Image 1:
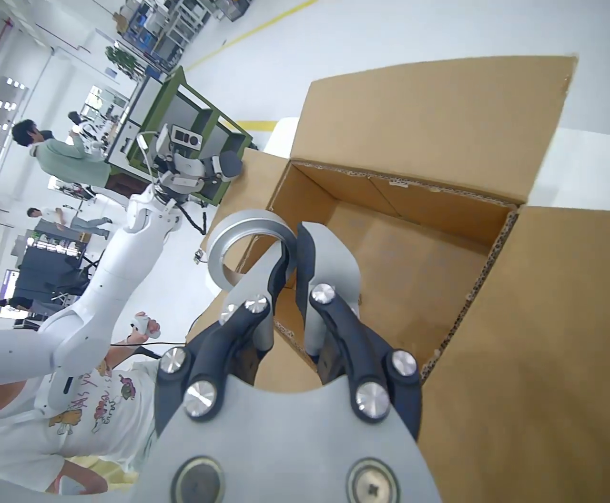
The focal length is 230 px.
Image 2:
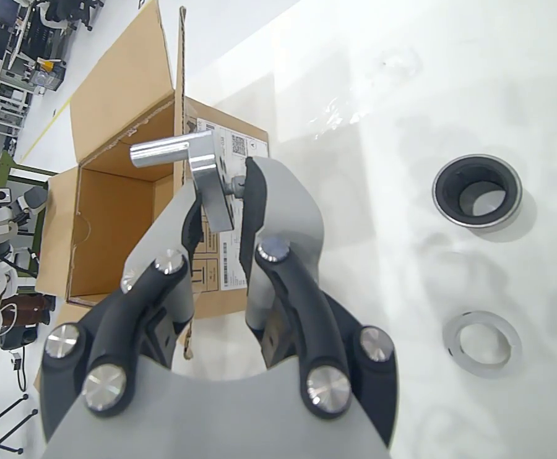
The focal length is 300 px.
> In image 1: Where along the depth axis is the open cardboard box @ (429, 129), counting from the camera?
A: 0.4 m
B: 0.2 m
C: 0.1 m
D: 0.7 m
B
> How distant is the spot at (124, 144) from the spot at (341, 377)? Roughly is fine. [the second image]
0.4 m
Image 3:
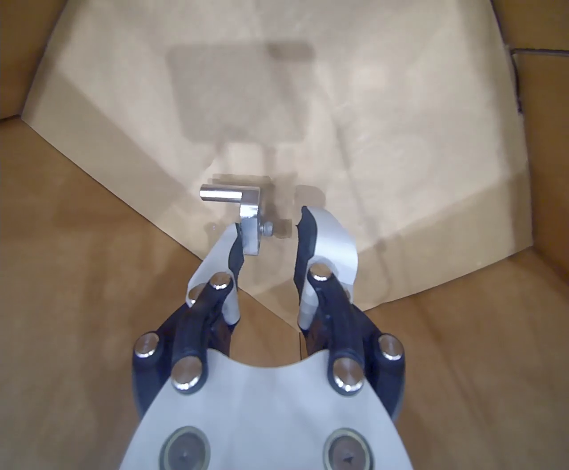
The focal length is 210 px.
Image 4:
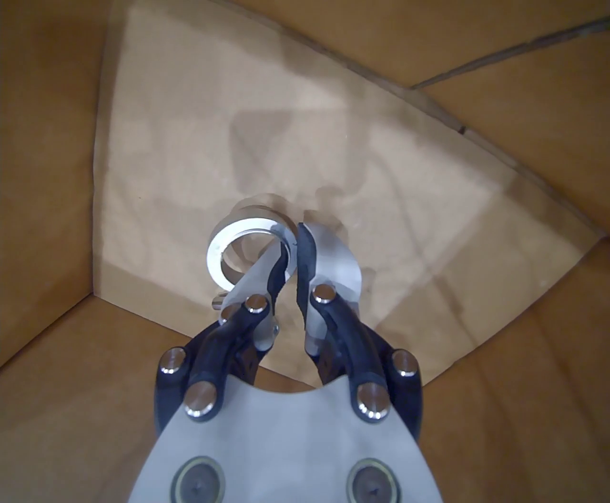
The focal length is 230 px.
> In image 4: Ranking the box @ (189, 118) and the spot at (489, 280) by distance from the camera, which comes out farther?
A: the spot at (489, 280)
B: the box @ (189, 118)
A
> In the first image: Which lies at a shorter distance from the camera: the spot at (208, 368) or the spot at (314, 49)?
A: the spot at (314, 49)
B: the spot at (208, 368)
B
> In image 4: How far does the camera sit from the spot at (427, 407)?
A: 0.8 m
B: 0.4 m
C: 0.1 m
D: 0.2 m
D
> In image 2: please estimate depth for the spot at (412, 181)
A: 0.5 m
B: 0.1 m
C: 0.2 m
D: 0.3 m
D
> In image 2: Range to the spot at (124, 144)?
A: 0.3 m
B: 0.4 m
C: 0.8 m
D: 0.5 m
B
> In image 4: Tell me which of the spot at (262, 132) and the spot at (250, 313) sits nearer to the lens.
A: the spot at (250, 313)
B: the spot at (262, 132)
A
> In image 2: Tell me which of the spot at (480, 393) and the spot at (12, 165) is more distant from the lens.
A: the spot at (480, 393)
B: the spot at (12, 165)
B
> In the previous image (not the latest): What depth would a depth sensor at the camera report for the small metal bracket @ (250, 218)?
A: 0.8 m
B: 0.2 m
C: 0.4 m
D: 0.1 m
D
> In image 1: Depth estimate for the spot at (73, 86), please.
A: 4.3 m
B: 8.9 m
A
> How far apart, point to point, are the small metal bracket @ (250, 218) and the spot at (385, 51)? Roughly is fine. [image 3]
0.1 m
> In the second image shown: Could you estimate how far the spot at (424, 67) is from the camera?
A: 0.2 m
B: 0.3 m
B
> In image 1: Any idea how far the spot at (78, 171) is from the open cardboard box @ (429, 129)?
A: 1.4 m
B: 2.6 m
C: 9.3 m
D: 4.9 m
B
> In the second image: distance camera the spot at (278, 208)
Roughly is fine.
0.1 m
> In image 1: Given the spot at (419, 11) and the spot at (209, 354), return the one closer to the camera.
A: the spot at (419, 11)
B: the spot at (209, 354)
B
